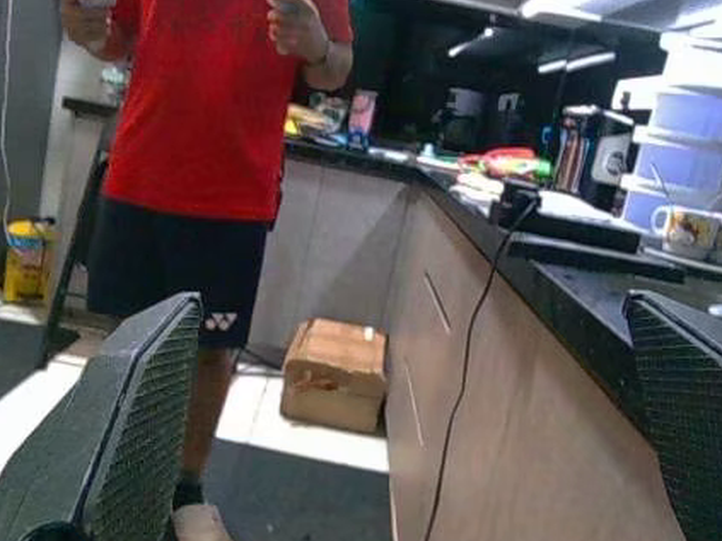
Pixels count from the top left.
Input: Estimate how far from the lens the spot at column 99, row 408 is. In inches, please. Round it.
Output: 3
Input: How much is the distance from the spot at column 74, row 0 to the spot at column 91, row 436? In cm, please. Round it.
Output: 110
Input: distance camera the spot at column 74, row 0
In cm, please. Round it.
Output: 100
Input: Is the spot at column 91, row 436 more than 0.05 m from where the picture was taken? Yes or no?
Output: Yes
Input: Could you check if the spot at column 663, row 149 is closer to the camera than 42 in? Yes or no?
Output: No
